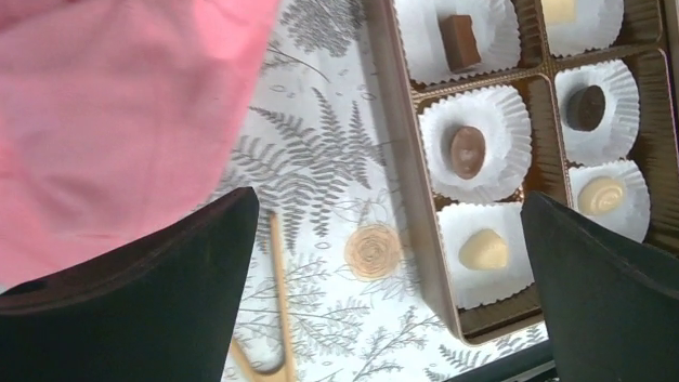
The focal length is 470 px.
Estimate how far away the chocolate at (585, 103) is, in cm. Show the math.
True size ≈ 3.1 cm
Edge pixels: (585, 88), (585, 130)
Size in pixels = 130 - 88 = 42 px
Distance from the camera = focal length × true size / size in pixels = 470 × 3.1 / 42 = 34.7 cm
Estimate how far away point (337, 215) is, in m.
0.317
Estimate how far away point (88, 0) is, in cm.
20.1
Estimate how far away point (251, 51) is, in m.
0.276
